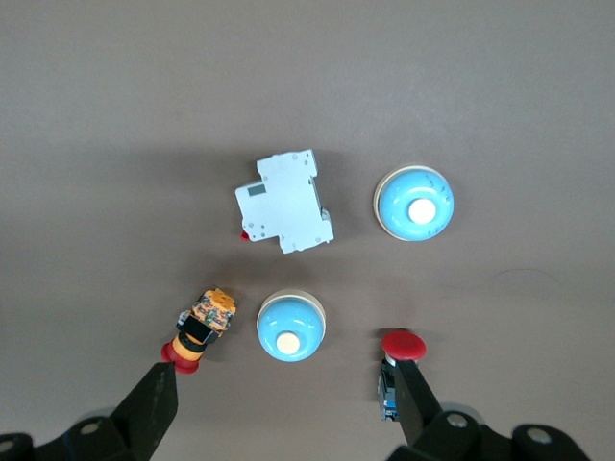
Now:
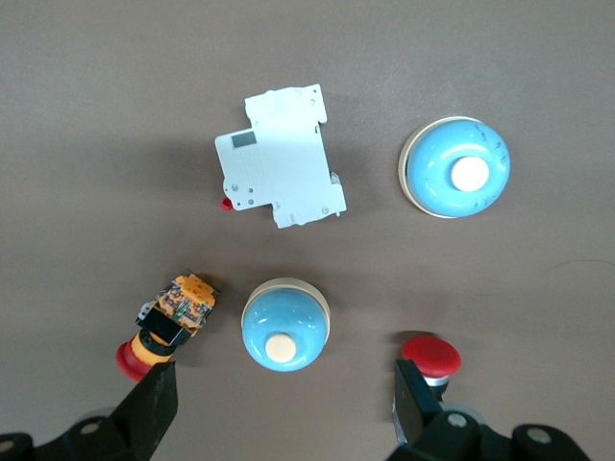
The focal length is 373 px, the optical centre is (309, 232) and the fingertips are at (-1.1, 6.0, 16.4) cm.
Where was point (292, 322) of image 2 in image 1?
[296, 323]
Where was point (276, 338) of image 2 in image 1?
[284, 336]
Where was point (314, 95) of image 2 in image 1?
[307, 157]
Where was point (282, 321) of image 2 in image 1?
[288, 323]
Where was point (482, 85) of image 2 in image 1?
[433, 141]
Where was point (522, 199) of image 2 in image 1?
[468, 224]
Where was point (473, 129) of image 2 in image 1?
[424, 178]
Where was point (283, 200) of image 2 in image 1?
[287, 233]
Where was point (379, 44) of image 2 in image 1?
[355, 113]
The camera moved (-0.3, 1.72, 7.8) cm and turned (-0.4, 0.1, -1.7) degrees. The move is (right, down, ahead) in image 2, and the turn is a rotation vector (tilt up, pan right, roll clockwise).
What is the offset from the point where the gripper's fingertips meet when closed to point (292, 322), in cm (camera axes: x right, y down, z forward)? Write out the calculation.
Same point in image 1: (296, 323)
Lens distortion: small
Without the rotation = (296, 323) rotated by (0.4, -0.1, 1.7) degrees = (293, 320)
Shift in y = 320 − 322 = -2 px, too small to triangulate
Depth by eye ≈ 24.1 cm
Right of the camera = (x − centre x) × depth / focal length = (292 − 309) × 24.1 / 373 = -1.1 cm
Down from the camera = (y − centre y) × depth / focal length = (322 − 232) × 24.1 / 373 = 5.8 cm
Offset = (right, down, depth) − fingertips = (-1.1, 5.8, 24.1) − (-1.1, 6.0, 16.4) = (0.0, -0.2, 7.7) cm
Would closing now pinch that exact spot? no
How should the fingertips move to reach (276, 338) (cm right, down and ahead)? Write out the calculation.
Same point in image 1: (284, 336)
Lens distortion: small
Without the rotation = (284, 336) rotated by (0.4, -0.1, 1.7) degrees = (280, 332)
Shift in y = 332 − 338 = -6 px, too small to triangulate
Depth by eye ≈ 23.8 cm
Right of the camera = (x − centre x) × depth / focal length = (276 − 309) × 23.8 / 373 = -2.1 cm
Down from the camera = (y − centre y) × depth / focal length = (338 − 232) × 23.8 / 373 = 6.8 cm
Offset = (right, down, depth) − fingertips = (-2.1, 6.8, 23.8) − (-1.1, 6.0, 16.4) = (-1.0, 0.8, 7.4) cm
Would closing now pinch that exact spot? no
